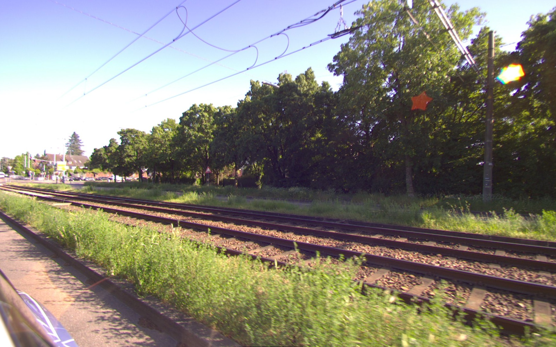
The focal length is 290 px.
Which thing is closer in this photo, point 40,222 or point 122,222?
point 40,222

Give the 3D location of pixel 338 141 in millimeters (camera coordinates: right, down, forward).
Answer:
(5414, -2543, 24318)

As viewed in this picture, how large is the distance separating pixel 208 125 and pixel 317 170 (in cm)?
2004

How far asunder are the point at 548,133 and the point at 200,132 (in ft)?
132

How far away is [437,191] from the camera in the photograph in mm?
21384

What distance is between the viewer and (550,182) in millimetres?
16979

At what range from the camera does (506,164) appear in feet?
62.4

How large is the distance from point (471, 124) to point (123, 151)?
6004 cm

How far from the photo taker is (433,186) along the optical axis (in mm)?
21610

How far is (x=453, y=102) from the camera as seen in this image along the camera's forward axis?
67.0ft

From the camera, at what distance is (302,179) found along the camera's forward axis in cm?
3017

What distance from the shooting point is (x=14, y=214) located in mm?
10608

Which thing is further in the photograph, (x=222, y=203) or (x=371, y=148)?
(x=371, y=148)

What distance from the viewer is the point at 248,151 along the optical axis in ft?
96.4

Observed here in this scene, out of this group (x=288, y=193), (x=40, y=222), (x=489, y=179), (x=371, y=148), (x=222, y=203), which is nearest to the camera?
(x=40, y=222)

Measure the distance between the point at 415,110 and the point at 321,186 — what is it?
10917mm

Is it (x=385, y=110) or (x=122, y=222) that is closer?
(x=122, y=222)

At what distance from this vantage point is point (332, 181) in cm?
2875

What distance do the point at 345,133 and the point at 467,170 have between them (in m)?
10.1

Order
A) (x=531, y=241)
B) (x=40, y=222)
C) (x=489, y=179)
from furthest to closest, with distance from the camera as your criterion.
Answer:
(x=489, y=179) → (x=40, y=222) → (x=531, y=241)

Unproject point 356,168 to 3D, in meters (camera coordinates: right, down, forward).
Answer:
(7.40, -0.34, 25.90)

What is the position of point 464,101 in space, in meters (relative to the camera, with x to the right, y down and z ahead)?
(13.38, -4.87, 20.29)

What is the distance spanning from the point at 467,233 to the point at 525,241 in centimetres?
118
